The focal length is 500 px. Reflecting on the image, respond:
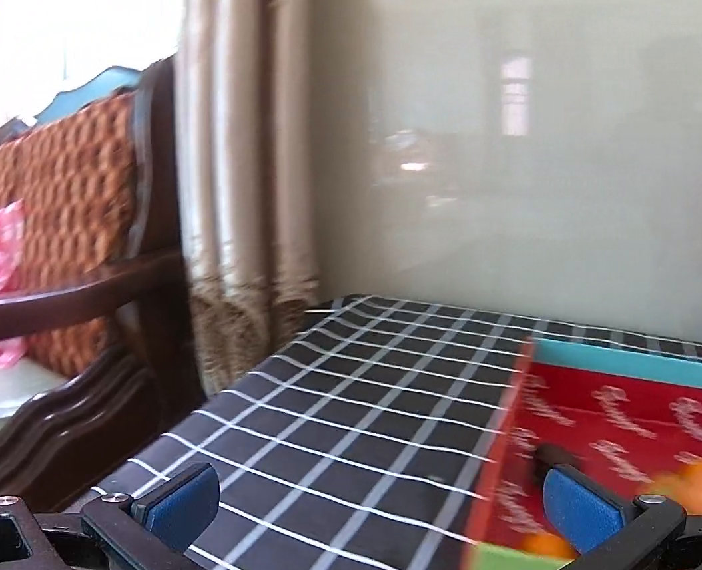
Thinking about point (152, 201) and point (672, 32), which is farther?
point (152, 201)

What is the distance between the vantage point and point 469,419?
362 mm

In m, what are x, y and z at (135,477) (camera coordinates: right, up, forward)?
(-0.148, -0.125, 0.295)

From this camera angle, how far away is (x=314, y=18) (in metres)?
0.667

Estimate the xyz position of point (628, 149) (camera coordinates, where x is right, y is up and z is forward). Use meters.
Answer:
(0.324, 0.171, 0.512)

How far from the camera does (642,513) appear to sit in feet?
0.269

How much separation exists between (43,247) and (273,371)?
63.3cm

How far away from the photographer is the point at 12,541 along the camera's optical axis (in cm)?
7.2

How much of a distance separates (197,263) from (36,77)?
1.102m

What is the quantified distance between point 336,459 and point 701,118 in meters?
0.546

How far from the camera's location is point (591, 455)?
0.985ft

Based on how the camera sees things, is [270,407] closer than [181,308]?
Yes

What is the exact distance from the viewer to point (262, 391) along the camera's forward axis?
0.417 meters

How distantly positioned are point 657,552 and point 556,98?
0.583 metres

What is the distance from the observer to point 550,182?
0.568 metres

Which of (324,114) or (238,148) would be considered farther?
(324,114)

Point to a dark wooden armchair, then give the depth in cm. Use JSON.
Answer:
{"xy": [18, 315], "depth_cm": 46.9}

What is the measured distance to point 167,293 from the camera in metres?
0.704
